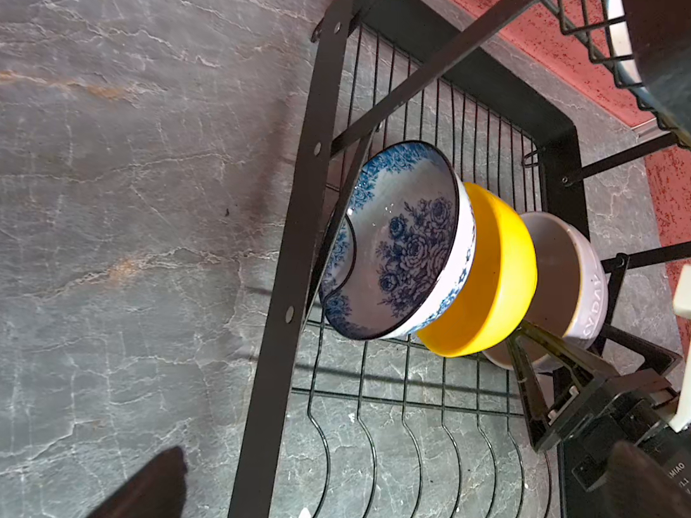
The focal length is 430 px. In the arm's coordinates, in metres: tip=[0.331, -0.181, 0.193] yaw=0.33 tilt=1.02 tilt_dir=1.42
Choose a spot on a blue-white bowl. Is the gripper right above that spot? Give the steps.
Blue-white bowl: at (405, 237)
Spot straight below the gripper: (185, 440)
Offset right in the picture ≈ 0.116 m
Offset up in the picture ≈ 0.120 m
Picture right, in the arm's axes = (cos(yaw), sin(yaw)) = (cos(0.33), sin(0.33)) = (0.946, 0.324)
Picture up, in the arm's axes = (-sin(yaw), cos(yaw)) = (-0.324, 0.946)
Move = offset right · picture right + offset up · picture up = 0.116 · (0.946, 0.324) + 0.120 · (-0.324, 0.946) = (0.071, 0.151) m
Goal = tip + move = (0.331, -0.181) + (0.071, 0.151) = (0.402, -0.030) m
Length of the move = √(0.071² + 0.151²) = 0.167 m
Lined up (within 0.02 m)? 0.167 ≥ 0.02, so no
